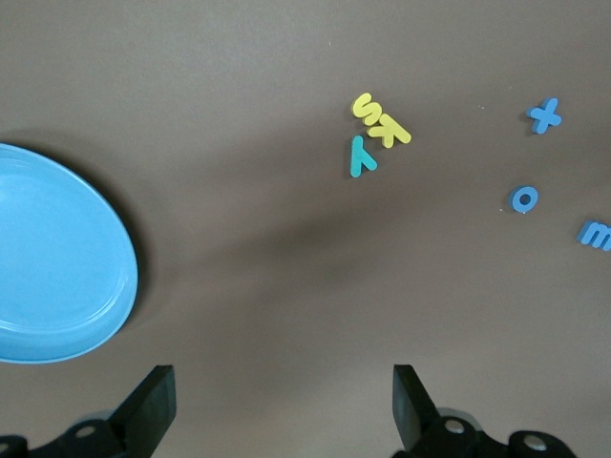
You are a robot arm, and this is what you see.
**Determine whether the surface at (206, 265) is located at a distance greater than 64cm from the camera.**
No

**Determine whether the surface at (158, 215) is located at a distance greater than 20cm from the camera.**
Yes

**Determine whether the surface at (200, 403) is located at a distance greater than 60cm from the camera.**
No

**Determine whether the surface at (41, 341) is located at a distance greater than 20cm from the camera.**
Yes

**Determine whether the surface at (395, 335) is located at a distance greater than 23cm from the camera.**
Yes

**Determine whether the surface at (471, 297) is located at a distance greater than 90cm from the camera.**
No

**need distance the surface at (200, 403) to the surface at (41, 341)
Tell me briefly.**
Taking depth into account, the surface at (200, 403) and the surface at (41, 341) are 16.3cm apart.

**The surface at (419, 167) is how far from the camera? Tell me briefly.**
The surface at (419, 167) lies at roughly 32.6cm from the camera.

